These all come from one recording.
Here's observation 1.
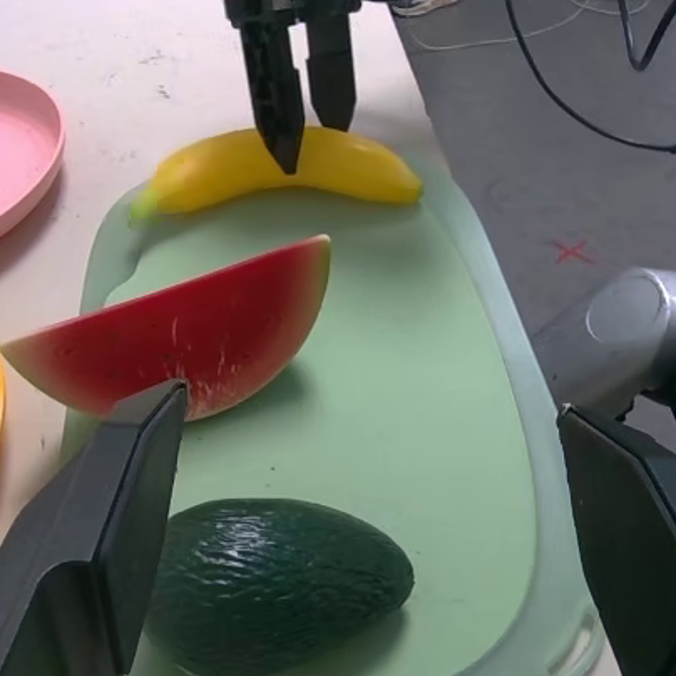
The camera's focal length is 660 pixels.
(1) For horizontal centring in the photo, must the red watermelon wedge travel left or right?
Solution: Right.
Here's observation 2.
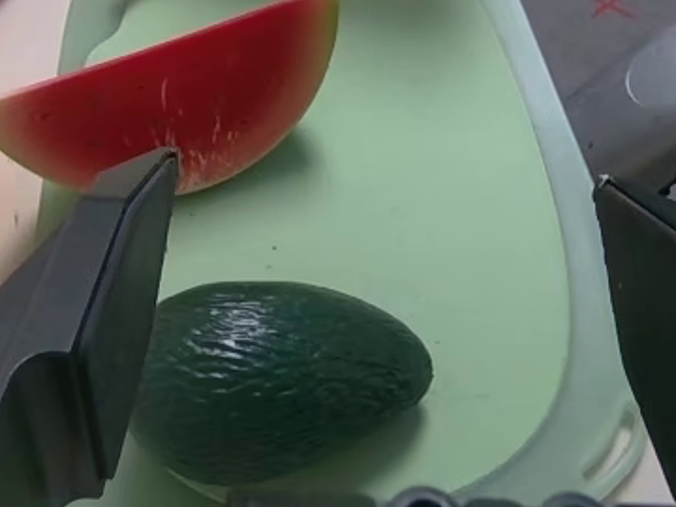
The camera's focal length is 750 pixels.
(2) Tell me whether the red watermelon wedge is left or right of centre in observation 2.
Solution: Left.
